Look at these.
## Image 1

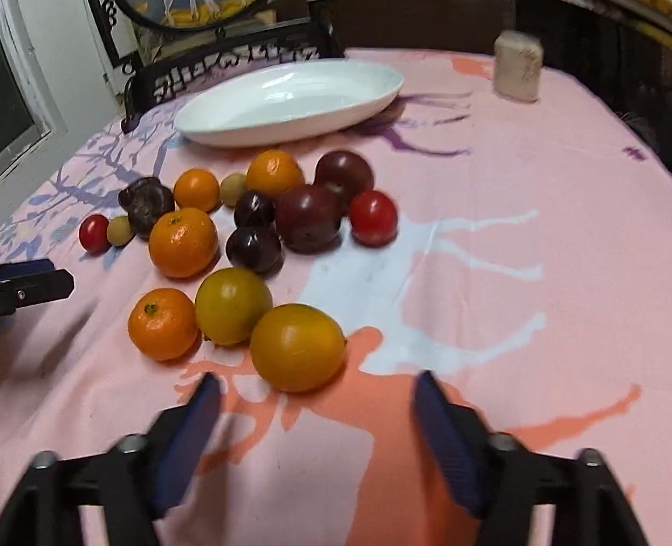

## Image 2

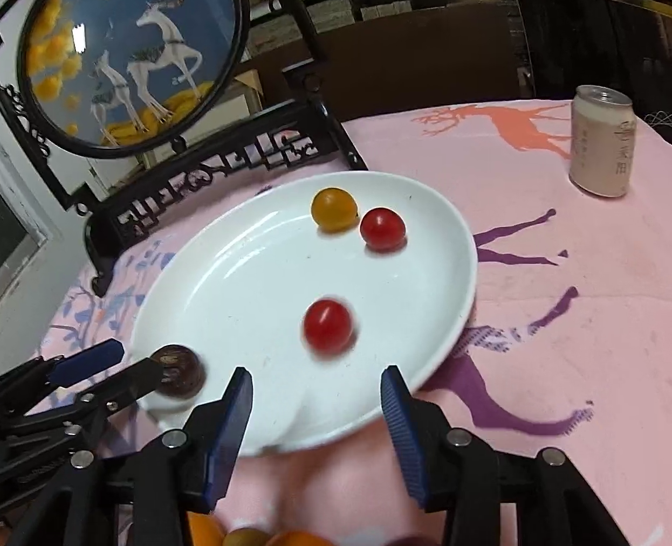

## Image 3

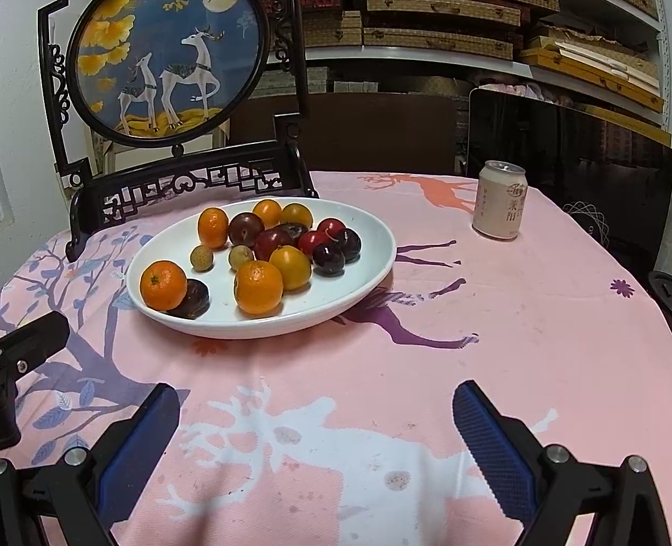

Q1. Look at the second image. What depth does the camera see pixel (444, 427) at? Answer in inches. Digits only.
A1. 3.2

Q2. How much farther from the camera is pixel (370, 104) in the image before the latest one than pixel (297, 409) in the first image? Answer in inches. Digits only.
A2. 33.0

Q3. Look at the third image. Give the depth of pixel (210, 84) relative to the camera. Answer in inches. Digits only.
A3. 15.8

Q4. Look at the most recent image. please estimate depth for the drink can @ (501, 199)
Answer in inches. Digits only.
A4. 14.0

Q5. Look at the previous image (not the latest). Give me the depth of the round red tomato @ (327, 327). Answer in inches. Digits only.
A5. 7.0

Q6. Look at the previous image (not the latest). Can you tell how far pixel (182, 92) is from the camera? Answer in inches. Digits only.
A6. 12.4

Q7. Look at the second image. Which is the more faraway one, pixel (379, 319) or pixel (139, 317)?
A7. pixel (139, 317)

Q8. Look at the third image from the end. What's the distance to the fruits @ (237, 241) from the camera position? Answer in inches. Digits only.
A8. 6.8

